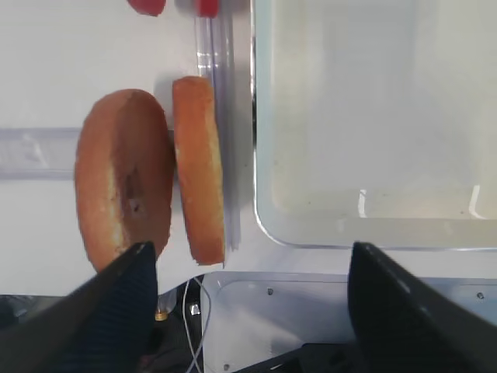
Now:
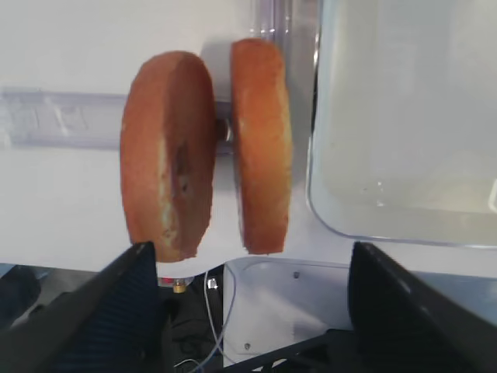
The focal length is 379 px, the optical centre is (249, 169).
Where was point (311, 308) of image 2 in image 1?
[286, 324]
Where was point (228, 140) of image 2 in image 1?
hidden
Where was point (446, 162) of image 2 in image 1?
[377, 175]
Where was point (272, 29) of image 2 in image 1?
[216, 65]
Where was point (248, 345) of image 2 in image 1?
[227, 366]
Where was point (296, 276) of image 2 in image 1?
[270, 292]
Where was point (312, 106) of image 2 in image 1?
[255, 131]
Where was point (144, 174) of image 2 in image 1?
[95, 198]
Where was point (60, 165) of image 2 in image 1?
[28, 196]
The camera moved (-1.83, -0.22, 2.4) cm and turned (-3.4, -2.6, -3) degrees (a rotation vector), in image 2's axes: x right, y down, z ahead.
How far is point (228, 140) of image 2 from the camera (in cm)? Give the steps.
In image 1: hidden, so can't triangulate
Estimated depth ≈ 22.1 cm
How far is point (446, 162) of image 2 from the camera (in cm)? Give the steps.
In image 1: (377, 175)
Lens distortion: small
Corrected for the turn = (377, 175) rotated by (3.4, 2.6, 3) degrees = (397, 160)
Disparity in x = 397 - 446 = -49 px
Pixels from centre = 397 - 249 = 148 px
Depth = (focal length × move right - pixels from centre × move ahead) / disparity = (379 × (-1.83) - 148 × 2.4) / (-49) = (-693.57 - 355.2) / (-49) = -1048.77 / (-49) = 21.4 cm
